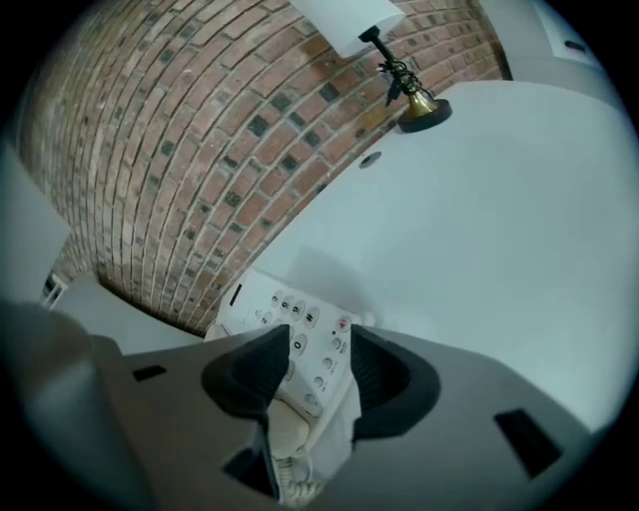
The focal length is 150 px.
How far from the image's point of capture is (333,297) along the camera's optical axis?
196 millimetres

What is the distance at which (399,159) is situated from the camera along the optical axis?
0.23 meters

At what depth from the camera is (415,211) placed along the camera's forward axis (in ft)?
0.56

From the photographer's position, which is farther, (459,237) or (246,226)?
(246,226)

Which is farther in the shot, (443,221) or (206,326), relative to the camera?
(206,326)

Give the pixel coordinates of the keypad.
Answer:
(300, 344)

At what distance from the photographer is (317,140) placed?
32.0cm

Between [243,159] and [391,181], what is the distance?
339 millimetres

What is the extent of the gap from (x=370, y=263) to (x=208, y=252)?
0.51 m

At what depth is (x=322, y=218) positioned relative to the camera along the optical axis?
31.4 cm

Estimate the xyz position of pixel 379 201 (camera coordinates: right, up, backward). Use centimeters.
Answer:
(9.6, 8.5, -22.3)

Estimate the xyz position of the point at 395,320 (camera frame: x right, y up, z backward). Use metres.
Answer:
(0.074, -0.065, -0.131)

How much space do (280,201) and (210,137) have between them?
244 mm

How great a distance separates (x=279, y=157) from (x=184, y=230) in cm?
36.4

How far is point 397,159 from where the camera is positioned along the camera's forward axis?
23.6 cm

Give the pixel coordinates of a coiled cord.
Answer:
[293,487]

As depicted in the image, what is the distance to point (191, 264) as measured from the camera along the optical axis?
450mm

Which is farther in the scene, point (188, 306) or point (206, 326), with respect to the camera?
point (206, 326)

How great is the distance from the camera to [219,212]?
0.37 meters
